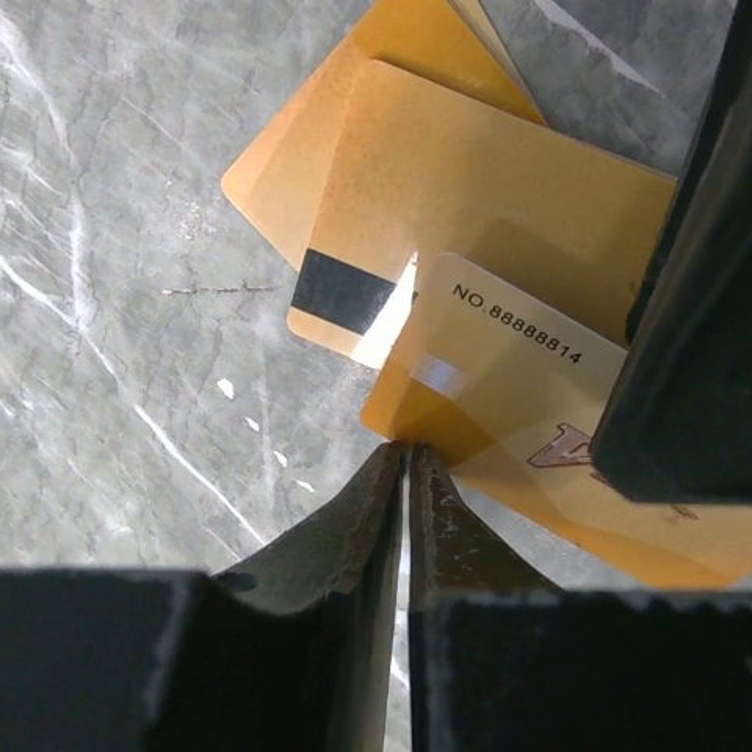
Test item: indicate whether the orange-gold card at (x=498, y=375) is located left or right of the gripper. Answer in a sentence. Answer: To line up with the orange-gold card at (x=498, y=375), the gripper must shift right.
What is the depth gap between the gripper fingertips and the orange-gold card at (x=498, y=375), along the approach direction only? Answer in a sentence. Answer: The gripper's remaining advance to be level with the orange-gold card at (x=498, y=375) is 0.2 inches.
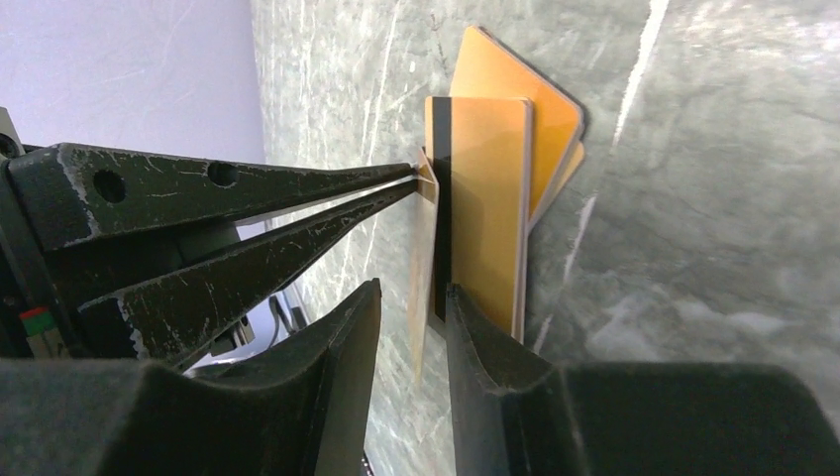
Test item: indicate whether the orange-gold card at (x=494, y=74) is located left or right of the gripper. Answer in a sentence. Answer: To line up with the orange-gold card at (x=494, y=74), the gripper must shift right.
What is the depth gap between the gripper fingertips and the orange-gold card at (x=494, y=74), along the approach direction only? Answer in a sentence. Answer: The gripper's remaining advance to be level with the orange-gold card at (x=494, y=74) is 1.3 inches.
